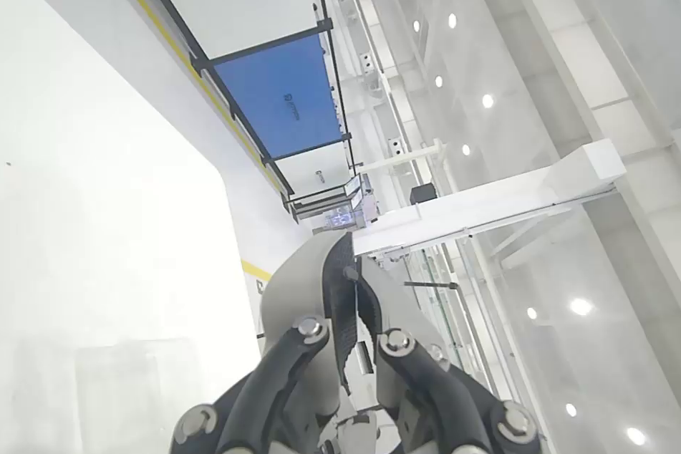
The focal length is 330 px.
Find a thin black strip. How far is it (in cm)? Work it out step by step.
Pixel: (322, 26)
Endpoints: (214, 64), (332, 23)
Size in the image = sqrt((332 - 214)^2 + (64 - 23)^2) = 125 px
True size: about 92.3 cm
Depth = focal length * true size / size in the image = 330 * 92.3 / 125 = 243.7 cm
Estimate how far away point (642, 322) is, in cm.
273.4
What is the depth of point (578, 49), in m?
2.652
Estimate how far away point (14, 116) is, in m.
0.269
